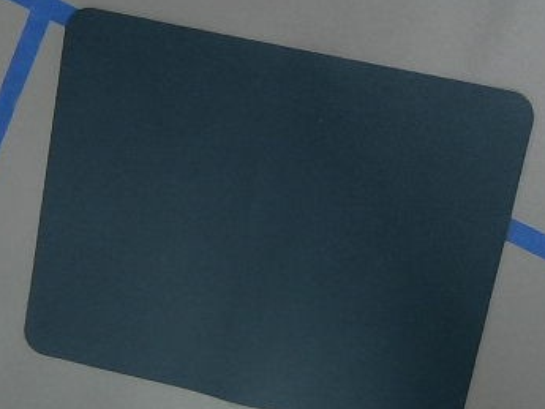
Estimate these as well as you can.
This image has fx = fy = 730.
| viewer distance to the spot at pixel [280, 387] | 34.4 cm. |
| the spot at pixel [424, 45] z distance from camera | 30.8 cm. |
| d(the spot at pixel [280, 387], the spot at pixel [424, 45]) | 17.0 cm. |
